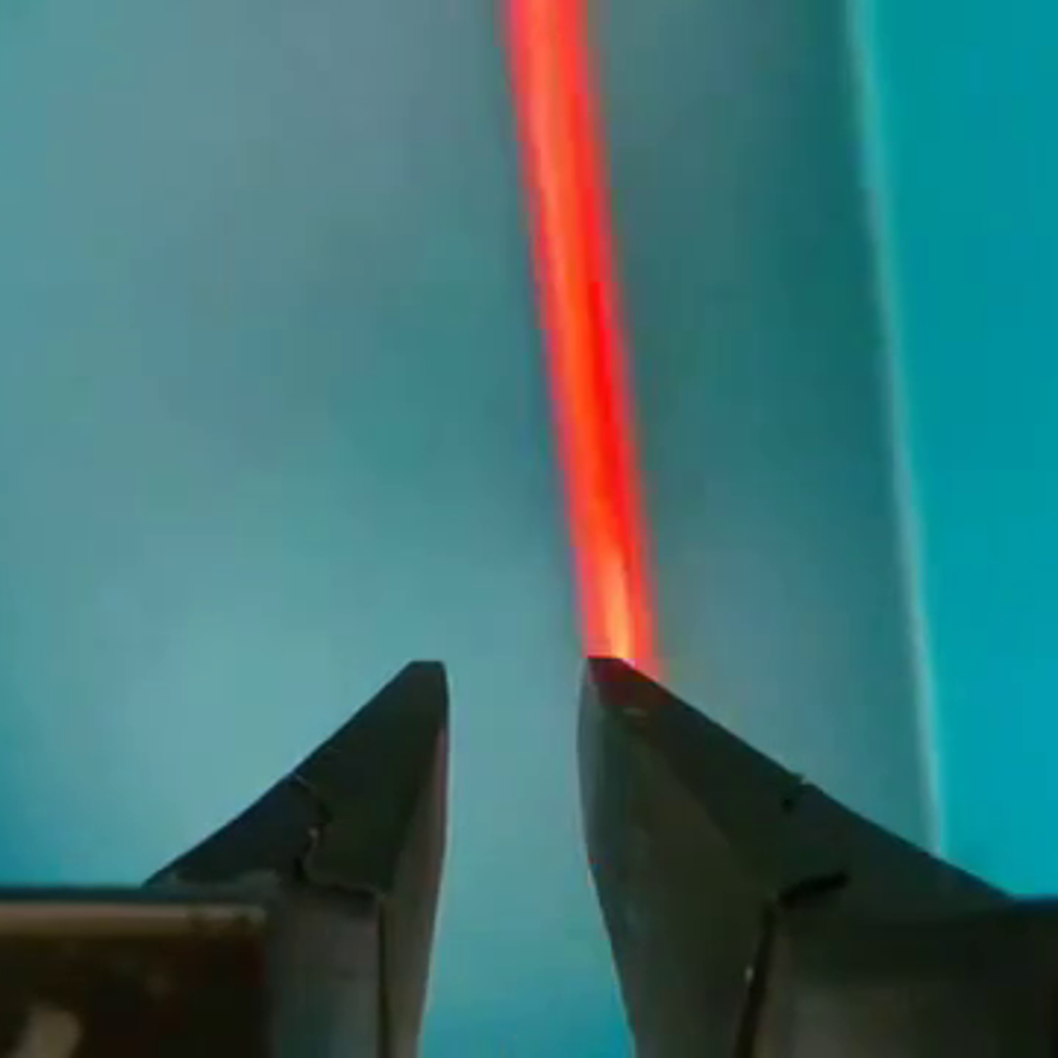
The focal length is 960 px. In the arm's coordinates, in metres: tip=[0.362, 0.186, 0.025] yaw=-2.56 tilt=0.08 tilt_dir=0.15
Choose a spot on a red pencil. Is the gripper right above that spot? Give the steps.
Red pencil: pixel (577, 324)
Going straight down, the gripper lands at: (518, 615)
Gap right in the image ~ 0.007 m
Gap up in the image ~ 0.041 m
Image right, in the arm's axes = (cos(yaw), sin(yaw)) = (cos(-2.56), sin(-2.56)) = (-0.836, -0.549)
Image up, in the arm's axes = (-sin(yaw), cos(yaw)) = (0.549, -0.836)
Move = gap right * image right + gap up * image up = 0.007 * (-0.836, -0.549) + 0.041 * (0.549, -0.836) = (0.017, -0.038) m
Target = tip + move = (0.362, 0.186) + (0.017, -0.038) = (0.379, 0.148) m
Length of the move = sqrt(0.017**2 + (-0.038)**2) = 0.042 m
Lined up (within 0.02 m)? 0.042 >= 0.02, so no
